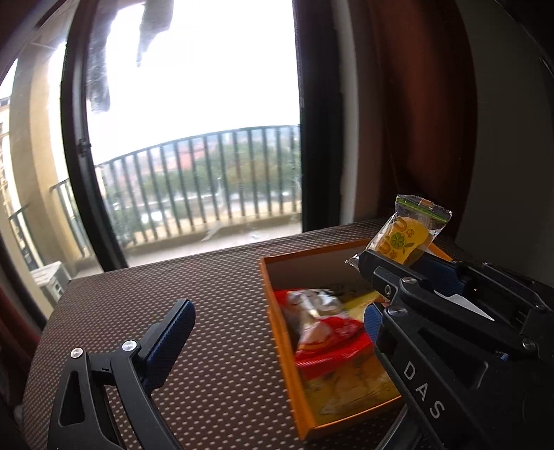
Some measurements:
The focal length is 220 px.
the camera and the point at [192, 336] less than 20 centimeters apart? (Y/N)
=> N
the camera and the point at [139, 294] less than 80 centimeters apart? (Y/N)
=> Y
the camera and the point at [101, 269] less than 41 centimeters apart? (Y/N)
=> N
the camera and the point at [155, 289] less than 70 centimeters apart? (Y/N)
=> Y
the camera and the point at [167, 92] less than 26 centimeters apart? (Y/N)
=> N
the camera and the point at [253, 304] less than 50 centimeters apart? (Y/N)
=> Y
